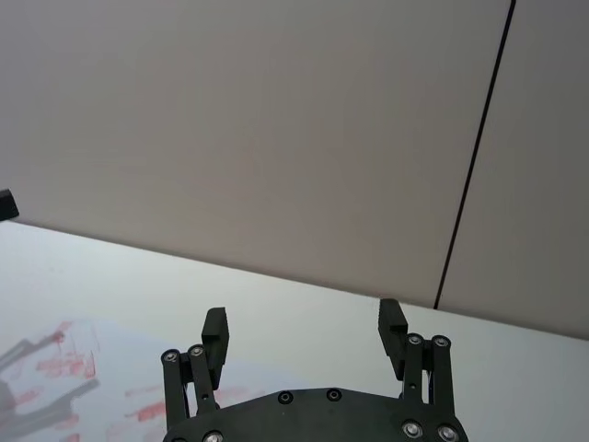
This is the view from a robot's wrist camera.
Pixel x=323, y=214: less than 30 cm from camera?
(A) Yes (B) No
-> B
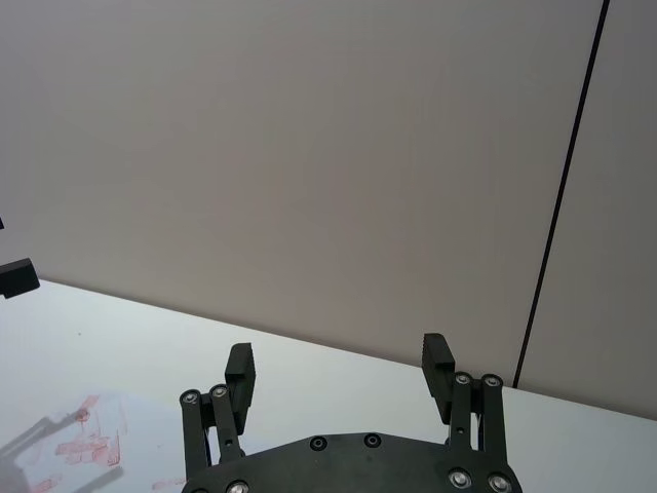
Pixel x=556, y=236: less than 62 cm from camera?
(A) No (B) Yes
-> B
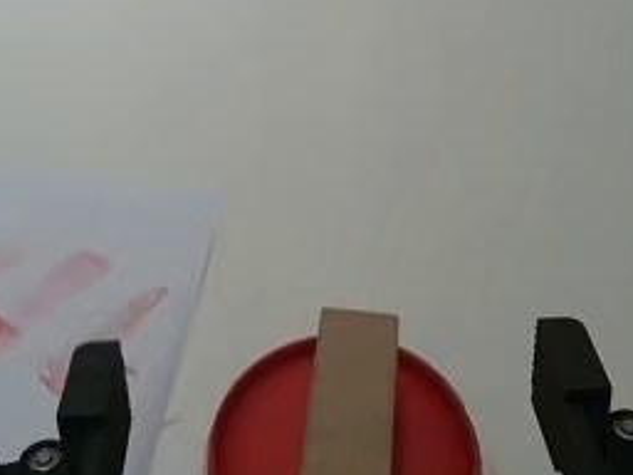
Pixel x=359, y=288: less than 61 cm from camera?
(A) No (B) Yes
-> B
